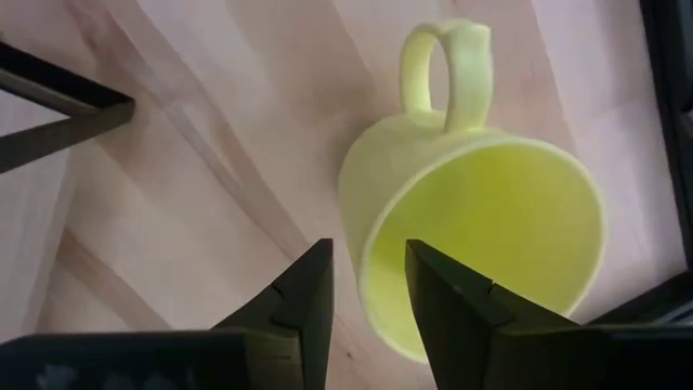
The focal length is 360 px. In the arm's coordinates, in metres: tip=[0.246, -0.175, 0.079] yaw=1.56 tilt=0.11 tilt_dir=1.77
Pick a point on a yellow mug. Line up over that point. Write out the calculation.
Yellow mug: pixel (462, 185)
Spot straight below the gripper: (354, 194)
Offset right in the image ≈ 0.055 m
Offset up in the image ≈ 0.000 m
Image right, in the arm's axes = (cos(yaw), sin(yaw)) = (cos(1.56), sin(1.56)) = (0.011, 1.000)
Image up, in the arm's axes = (-sin(yaw), cos(yaw)) = (-1.000, 0.011)
Move = offset right × image right + offset up × image up = 0.055 × (0.011, 1.000) + 0.000 × (-1.000, 0.011) = (0.001, 0.055) m
Goal = tip + move = (0.246, -0.175) + (0.001, 0.055) = (0.247, -0.120) m
Distance to move = √(0.001² + 0.055²) = 0.055 m
Lined up before the move (within 0.02 m)? 0.055 ≥ 0.02, so no
